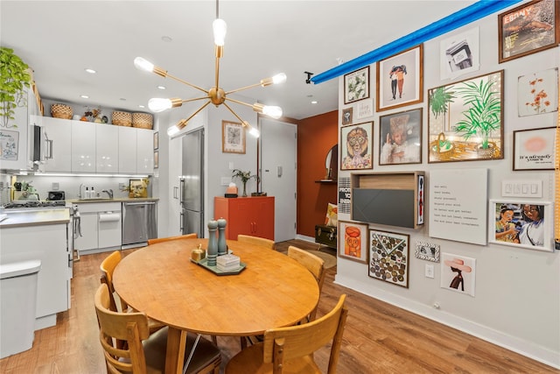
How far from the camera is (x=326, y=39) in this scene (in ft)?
8.72

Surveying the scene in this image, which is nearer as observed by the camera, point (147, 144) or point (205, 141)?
point (205, 141)

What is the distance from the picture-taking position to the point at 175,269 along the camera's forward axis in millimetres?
1646

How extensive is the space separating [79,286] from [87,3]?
10.0ft

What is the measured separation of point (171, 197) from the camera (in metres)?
5.40

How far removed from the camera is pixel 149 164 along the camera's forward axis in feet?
17.9

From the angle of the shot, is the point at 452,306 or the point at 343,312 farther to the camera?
the point at 452,306

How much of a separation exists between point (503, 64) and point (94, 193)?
625 cm

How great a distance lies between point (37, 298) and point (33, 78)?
9.99 ft

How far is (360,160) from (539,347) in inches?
83.3

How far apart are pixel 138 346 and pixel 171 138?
4.93 m

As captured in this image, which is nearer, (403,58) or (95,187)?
(403,58)

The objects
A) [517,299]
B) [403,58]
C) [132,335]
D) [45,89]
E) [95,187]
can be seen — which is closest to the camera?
[132,335]

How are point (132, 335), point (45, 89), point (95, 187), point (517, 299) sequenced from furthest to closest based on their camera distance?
1. point (95, 187)
2. point (45, 89)
3. point (517, 299)
4. point (132, 335)

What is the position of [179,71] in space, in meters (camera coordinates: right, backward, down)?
(-1.29, -3.41, -1.48)

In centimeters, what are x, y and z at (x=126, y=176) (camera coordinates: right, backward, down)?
(-316, -546, -22)

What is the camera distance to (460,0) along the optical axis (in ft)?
6.82

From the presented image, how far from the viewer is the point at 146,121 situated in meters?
5.45

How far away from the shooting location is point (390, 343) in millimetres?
2129

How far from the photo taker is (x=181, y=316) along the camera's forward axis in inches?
43.3

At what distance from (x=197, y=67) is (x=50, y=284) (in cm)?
274

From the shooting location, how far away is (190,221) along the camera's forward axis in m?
4.63

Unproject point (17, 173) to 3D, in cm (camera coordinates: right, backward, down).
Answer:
(-392, -396, -20)
